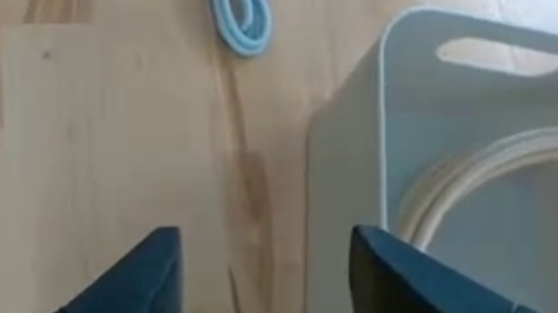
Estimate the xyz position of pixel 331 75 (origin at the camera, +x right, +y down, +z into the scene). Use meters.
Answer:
(0.024, -0.039, 0.311)

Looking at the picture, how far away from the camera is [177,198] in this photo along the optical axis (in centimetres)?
26.7

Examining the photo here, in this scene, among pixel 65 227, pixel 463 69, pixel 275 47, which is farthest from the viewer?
pixel 275 47

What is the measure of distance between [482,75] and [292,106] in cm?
8.3

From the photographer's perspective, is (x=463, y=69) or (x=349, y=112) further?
(x=463, y=69)

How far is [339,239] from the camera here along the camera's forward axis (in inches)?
9.49

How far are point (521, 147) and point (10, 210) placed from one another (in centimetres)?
20.4

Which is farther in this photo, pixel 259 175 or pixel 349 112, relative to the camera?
pixel 259 175

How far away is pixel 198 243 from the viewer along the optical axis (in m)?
0.27

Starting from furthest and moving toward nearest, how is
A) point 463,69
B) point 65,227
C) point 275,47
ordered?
point 275,47, point 463,69, point 65,227

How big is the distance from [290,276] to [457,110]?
113 mm

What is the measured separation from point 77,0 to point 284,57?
0.323ft

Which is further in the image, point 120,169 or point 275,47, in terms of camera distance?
point 275,47

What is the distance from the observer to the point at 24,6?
267mm

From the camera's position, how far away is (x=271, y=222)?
28.0 cm

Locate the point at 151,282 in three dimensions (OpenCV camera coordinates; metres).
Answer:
(-0.017, 0.017, 0.083)

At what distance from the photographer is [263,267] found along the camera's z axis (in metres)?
0.27

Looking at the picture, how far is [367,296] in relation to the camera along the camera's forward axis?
110 mm

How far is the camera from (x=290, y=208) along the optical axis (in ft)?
0.93

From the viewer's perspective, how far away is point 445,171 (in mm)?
285

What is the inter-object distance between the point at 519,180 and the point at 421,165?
0.181 feet

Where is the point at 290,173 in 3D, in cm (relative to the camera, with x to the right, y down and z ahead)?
(0.4, 0.7, 28.9)

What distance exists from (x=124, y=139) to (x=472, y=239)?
16.8 cm
